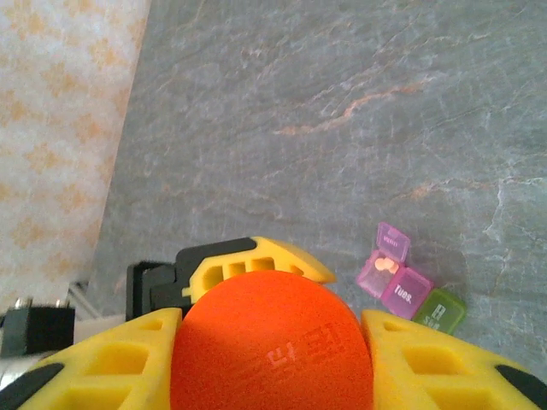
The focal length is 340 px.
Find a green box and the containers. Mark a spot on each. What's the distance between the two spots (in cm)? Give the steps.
Green box: pixel (444, 311), depth ≈ 26.1 cm
Containers: pixel (410, 286), depth ≈ 28.0 cm
Offset in the image plane ≈ 2.5 cm
Depth offset = 28.0 - 26.1 = 1.9 cm
Distance = sqrt(offset in the image plane^2 + depth offset^2) = sqrt(2.5^2 + 1.9^2) = 3.1 cm
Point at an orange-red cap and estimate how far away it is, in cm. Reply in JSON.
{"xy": [272, 346], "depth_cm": 7.3}
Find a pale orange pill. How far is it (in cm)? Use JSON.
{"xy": [386, 266], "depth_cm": 30.1}
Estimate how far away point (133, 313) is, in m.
0.161
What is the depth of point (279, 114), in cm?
40.6
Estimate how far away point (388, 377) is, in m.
0.061
